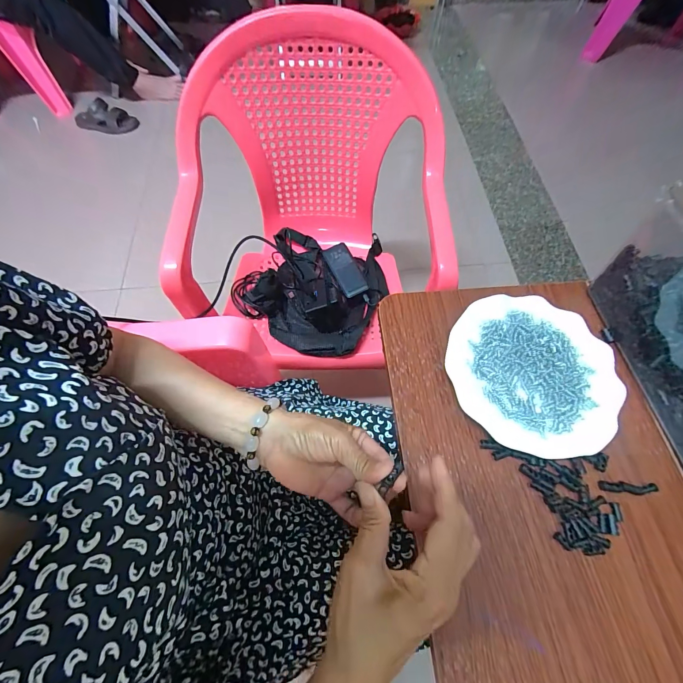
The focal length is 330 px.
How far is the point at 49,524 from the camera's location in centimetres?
17.2

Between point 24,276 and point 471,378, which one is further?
point 471,378

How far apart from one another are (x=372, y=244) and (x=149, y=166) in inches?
48.70

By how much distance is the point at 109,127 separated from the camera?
123.4 cm

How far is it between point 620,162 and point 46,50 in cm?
269.7

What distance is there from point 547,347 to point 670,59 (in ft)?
6.674

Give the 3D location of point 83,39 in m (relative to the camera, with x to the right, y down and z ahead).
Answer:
(-0.844, -0.990, 1.069)

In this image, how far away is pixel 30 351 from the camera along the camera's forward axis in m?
0.208

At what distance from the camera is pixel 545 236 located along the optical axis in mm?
1126

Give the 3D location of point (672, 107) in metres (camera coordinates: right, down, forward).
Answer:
(1.574, -1.113, 1.555)

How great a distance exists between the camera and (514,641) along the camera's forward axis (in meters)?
0.285

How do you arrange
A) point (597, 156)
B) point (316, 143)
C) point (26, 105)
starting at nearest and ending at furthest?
point (316, 143) < point (26, 105) < point (597, 156)

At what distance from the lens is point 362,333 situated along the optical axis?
25.23 inches

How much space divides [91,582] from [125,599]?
0.069 ft

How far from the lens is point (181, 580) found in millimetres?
226

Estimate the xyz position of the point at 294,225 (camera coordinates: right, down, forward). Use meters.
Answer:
(-0.104, -0.256, 0.719)

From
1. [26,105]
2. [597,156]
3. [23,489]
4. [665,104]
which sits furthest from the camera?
[597,156]

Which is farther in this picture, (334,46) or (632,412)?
(334,46)

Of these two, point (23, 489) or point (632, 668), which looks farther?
point (632, 668)

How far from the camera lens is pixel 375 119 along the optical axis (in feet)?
1.852

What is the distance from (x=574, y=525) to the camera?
31.4 cm

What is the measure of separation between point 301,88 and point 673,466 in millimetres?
728

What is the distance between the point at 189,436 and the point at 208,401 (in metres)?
0.077
